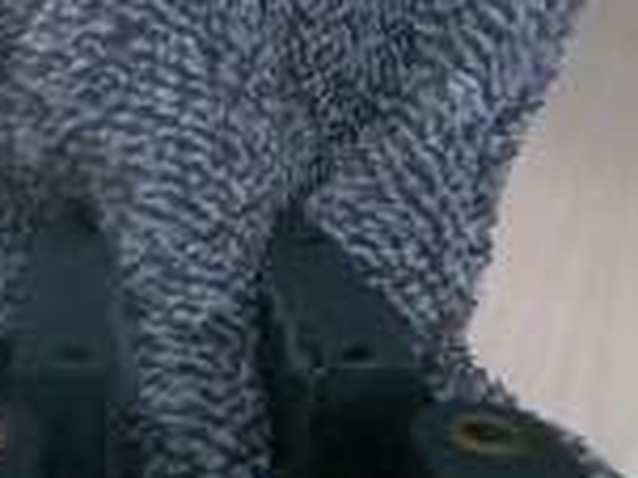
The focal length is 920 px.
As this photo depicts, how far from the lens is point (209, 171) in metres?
0.091

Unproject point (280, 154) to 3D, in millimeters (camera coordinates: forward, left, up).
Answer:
(98, 4, 9)

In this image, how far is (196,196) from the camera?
0.297 ft

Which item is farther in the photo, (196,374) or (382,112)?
(382,112)

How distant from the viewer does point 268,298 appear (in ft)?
0.292

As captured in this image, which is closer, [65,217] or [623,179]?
[65,217]

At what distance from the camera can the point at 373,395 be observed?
7.7 centimetres

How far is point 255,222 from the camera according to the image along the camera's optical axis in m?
0.093

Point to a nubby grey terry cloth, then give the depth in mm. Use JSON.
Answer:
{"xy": [209, 44], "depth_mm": 94}

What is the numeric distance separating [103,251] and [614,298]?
0.496 feet

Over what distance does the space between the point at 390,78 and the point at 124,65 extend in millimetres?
30

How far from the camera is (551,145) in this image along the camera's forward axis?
0.232m

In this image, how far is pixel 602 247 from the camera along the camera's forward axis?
22.2 centimetres

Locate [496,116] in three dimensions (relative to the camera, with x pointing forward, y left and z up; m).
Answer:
(0.106, -0.018, 0.013)

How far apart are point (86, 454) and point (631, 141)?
0.649 feet

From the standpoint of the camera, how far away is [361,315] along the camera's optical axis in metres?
0.084

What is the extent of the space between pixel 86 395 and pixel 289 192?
0.120 ft
